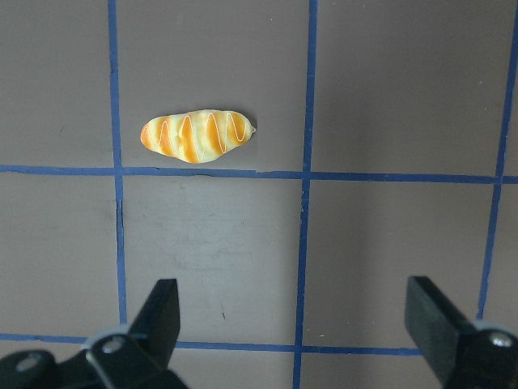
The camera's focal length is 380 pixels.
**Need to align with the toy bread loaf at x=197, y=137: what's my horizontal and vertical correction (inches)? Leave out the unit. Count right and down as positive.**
(-3.8, -1.7)

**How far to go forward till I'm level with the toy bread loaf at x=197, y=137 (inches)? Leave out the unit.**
11.5

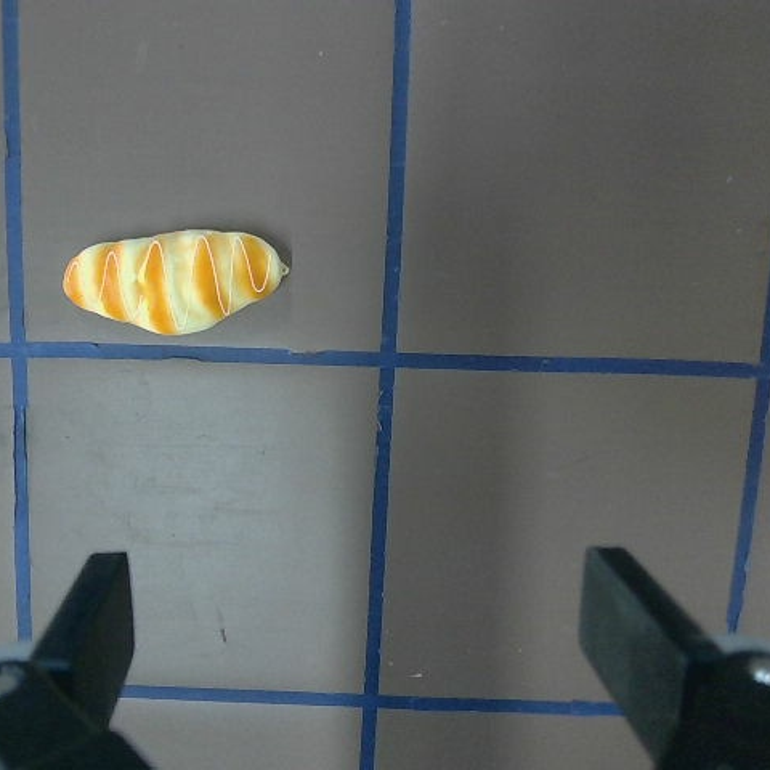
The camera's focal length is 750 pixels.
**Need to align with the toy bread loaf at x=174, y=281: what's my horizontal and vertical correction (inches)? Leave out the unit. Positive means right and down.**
(-3.7, -1.5)

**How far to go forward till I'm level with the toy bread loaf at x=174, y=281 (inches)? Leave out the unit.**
11.6

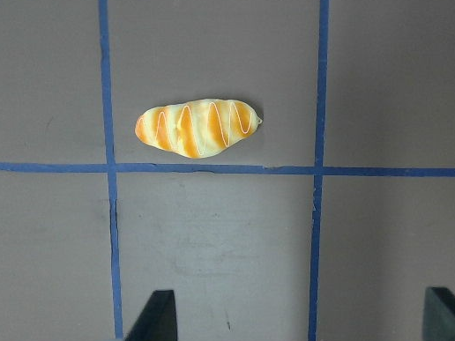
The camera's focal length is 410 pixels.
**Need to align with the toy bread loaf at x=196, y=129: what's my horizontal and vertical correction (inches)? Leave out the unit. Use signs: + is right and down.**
(-3.8, -2.0)

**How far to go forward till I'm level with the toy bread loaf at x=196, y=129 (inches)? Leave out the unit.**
11.3

